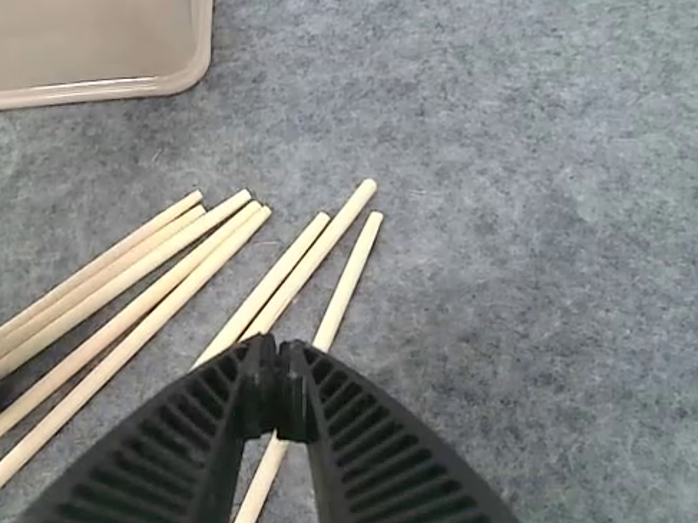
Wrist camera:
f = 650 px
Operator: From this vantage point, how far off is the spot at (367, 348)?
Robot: 20.7 cm
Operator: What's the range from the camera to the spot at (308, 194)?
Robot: 23.3 cm
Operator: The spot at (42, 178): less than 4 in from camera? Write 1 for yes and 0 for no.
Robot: 0
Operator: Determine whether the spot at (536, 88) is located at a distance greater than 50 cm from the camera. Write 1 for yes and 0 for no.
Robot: 0
